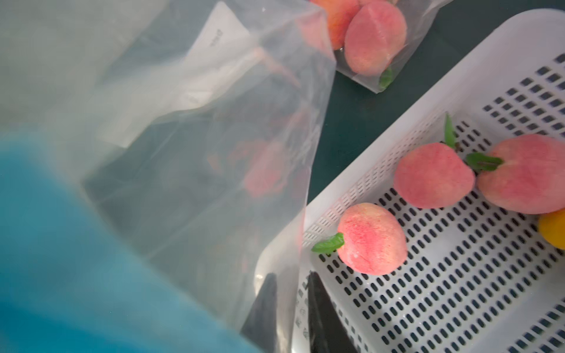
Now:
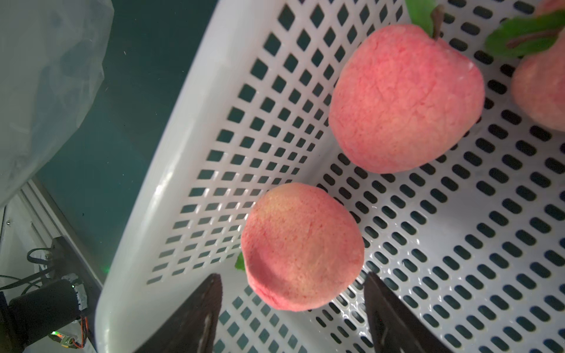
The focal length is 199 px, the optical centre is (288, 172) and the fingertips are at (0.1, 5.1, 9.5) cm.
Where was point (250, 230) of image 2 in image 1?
[358, 222]
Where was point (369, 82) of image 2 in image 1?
[431, 165]
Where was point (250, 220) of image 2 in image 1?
[355, 217]
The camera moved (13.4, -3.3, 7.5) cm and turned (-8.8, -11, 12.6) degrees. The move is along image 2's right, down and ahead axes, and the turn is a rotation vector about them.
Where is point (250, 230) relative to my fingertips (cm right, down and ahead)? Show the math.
Same point in image 1: (358, 222)
Lens distortion: small
With the camera's turn undone = (358, 222) rotated by (8.8, 11, -12.6) degrees = (409, 172)
Shift in x = 409 − 250 = 159 px
Pixels from centre = 409 − 288 = 121 px
Depth = (focal length × move right − pixels from centre × move ahead) ÷ shift = (199 × 13.4 − 121 × 7.5) ÷ 159 = (2666.6 − 907.5) ÷ 159 = 1759.1 ÷ 159 = 11.1 cm
Right of the camera ≈ -2.2 cm
Down from the camera ≈ 3.0 cm
Offset = (right, down, depth) − fingertips = (-2.2, 3.0, 11.1) − (0.1, 5.1, 9.5) = (-2.3, -2.1, 1.6) cm
Between the fingers? no
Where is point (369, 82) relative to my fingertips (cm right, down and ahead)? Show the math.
Same point in image 1: (431, 165)
Lens distortion: small
With the camera's turn undone = (431, 165) rotated by (8.8, 11, -12.6) degrees = (495, 87)
Shift in x = 495 − 369 = 126 px
Pixels from centre = 495 − 288 = 207 px
Depth = (focal length × move right − pixels from centre × move ahead) ÷ shift = (199 × 13.4 − 207 × 7.5) ÷ 126 = (2666.6 − 1552.5) ÷ 126 = 1114.1 ÷ 126 = 8.8 cm
Right of the camera ≈ 3.6 cm
Down from the camera ≈ -3.8 cm
Offset = (right, down, depth) − fingertips = (3.6, -3.8, 8.8) − (0.1, 5.1, 9.5) = (3.5, -8.9, -0.7) cm
Between the fingers? no
